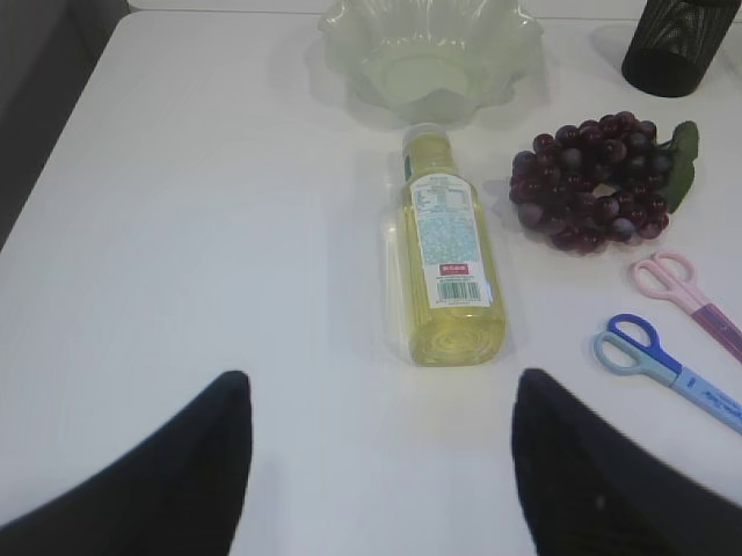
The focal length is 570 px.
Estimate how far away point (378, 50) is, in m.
0.603
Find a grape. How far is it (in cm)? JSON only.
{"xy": [602, 182], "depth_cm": 46.5}
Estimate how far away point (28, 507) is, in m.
0.327
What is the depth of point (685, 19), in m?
0.530
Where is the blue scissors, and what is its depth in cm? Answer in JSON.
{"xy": [662, 366], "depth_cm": 38.2}
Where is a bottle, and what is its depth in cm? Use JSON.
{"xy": [446, 249], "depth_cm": 37.1}
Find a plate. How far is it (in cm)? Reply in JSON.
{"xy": [433, 53], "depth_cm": 61.1}
